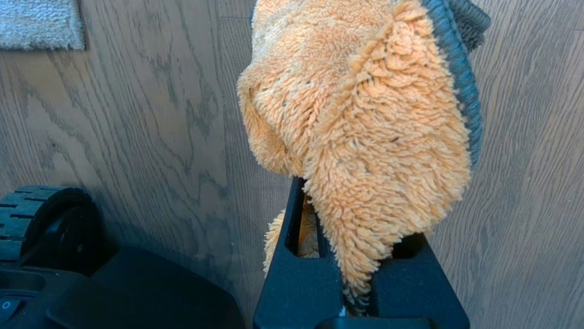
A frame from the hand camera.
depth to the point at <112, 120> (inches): 18
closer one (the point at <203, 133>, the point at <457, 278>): point at <203, 133>
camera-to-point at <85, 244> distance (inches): 19
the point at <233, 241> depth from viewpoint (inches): 20
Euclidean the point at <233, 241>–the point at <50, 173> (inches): 10
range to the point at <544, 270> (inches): 20
